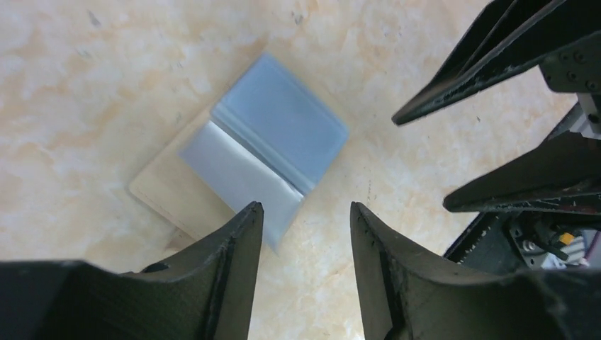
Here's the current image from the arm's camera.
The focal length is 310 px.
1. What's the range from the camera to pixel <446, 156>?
13.0 inches
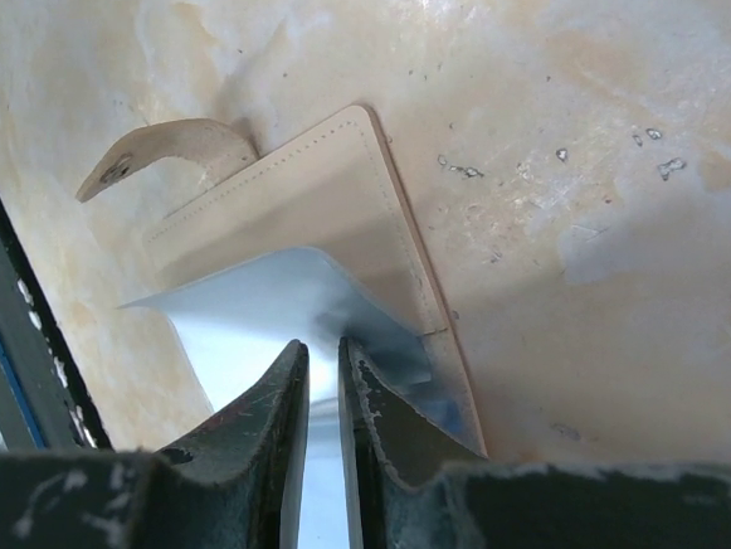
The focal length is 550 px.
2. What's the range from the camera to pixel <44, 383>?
11.5 inches
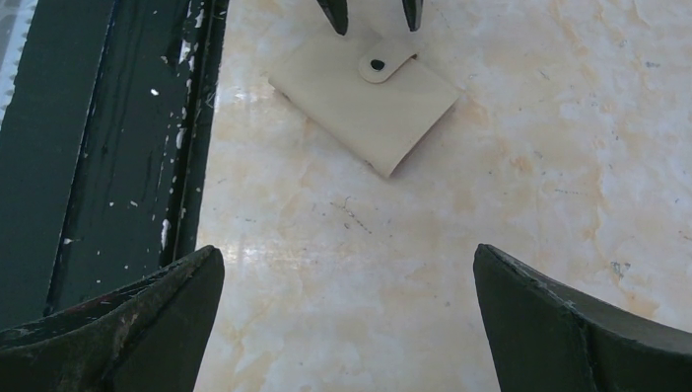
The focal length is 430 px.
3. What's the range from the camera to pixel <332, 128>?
10.9 inches
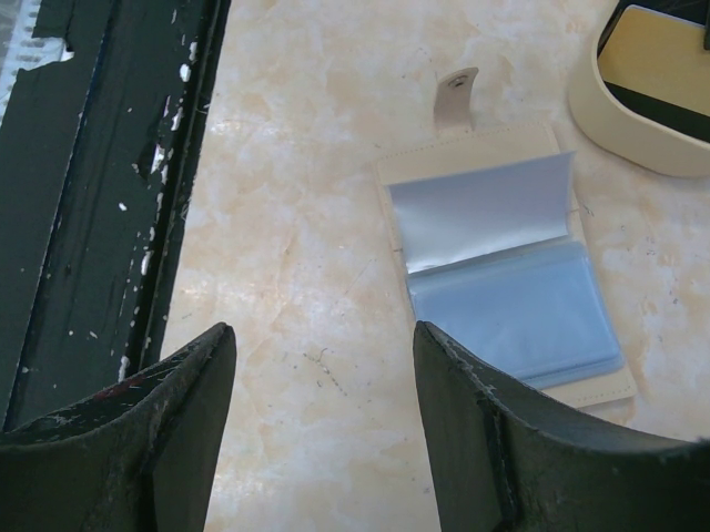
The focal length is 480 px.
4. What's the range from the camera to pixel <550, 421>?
3.1 inches
